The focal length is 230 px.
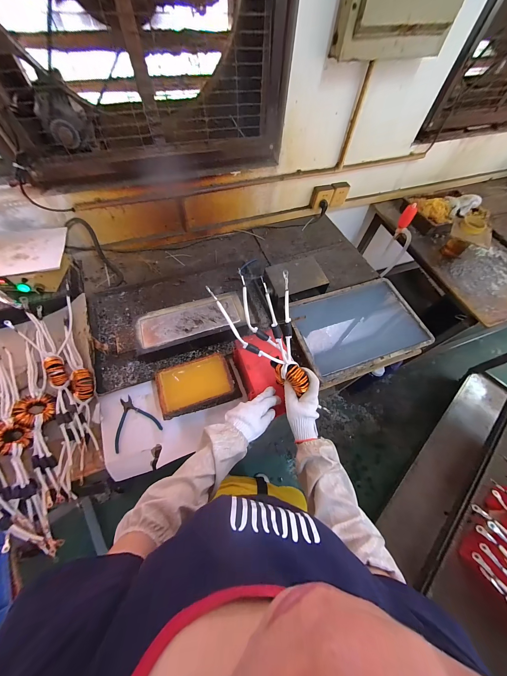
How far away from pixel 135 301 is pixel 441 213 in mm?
1441

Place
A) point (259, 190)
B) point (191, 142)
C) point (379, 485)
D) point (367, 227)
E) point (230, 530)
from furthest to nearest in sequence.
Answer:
point (367, 227)
point (379, 485)
point (259, 190)
point (191, 142)
point (230, 530)

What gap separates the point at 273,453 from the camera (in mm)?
1297

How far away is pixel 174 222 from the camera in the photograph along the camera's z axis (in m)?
0.97

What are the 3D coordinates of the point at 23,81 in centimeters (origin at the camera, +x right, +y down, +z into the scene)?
(-68.6, -76.2, 67.8)

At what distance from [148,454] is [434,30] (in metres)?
1.47

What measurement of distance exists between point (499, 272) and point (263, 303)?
1.13 metres

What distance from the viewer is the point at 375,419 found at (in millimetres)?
1441

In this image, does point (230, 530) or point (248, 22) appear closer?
point (230, 530)

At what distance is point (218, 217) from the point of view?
38.99 inches

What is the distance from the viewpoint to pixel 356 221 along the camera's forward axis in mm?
1301

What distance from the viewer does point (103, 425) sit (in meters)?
0.64

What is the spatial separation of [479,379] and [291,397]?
1642 mm

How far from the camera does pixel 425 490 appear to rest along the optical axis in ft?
3.58

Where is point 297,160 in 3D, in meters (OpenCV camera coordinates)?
(0.178, -0.713, 0.915)

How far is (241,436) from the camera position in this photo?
0.46 metres

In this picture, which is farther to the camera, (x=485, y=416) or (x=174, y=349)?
(x=485, y=416)

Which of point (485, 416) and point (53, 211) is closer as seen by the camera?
point (53, 211)

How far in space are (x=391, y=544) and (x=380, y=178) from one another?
164.0 centimetres

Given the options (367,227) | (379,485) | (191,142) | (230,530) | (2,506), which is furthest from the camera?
(367,227)

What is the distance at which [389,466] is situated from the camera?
1271mm

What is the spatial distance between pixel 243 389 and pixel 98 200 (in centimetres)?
81.5

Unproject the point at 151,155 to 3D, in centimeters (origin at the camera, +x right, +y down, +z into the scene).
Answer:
(-33.1, -59.3, 74.2)
